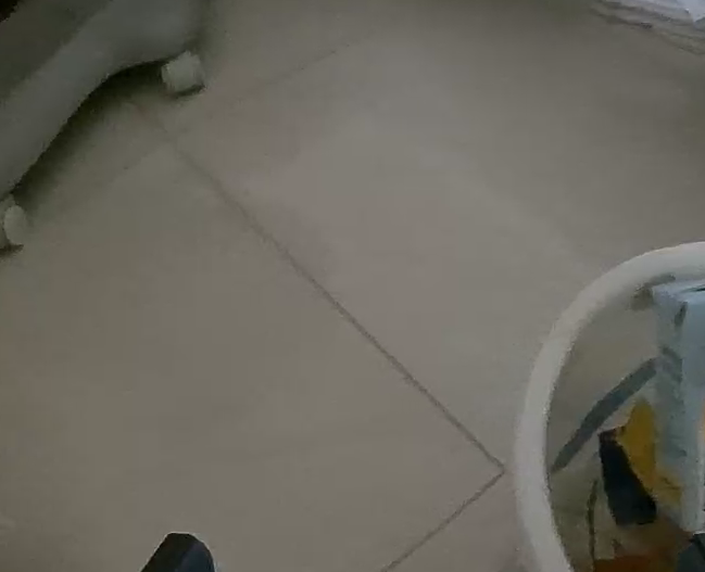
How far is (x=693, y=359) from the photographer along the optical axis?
204 millimetres

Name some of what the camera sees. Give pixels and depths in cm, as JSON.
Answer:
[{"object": "white trash bin", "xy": [577, 348], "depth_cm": 21.9}]

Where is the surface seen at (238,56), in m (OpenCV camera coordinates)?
(-0.172, -0.334, 0.928)

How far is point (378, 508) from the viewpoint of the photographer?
50.1 cm

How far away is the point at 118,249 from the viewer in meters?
0.72

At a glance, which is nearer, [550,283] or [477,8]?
[550,283]

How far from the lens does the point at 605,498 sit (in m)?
0.29

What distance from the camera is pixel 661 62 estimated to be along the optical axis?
822mm

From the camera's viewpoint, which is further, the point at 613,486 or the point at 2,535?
the point at 2,535

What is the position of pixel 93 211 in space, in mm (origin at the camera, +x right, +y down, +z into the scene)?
(-314, -95, 766)

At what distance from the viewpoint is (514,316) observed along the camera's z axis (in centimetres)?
59.3

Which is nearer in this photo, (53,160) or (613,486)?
(613,486)

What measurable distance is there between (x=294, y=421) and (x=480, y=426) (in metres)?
0.16

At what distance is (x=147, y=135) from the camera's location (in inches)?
33.19

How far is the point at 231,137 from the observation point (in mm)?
809

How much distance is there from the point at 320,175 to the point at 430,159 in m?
0.12

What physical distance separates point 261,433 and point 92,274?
0.29m

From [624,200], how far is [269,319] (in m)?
0.39
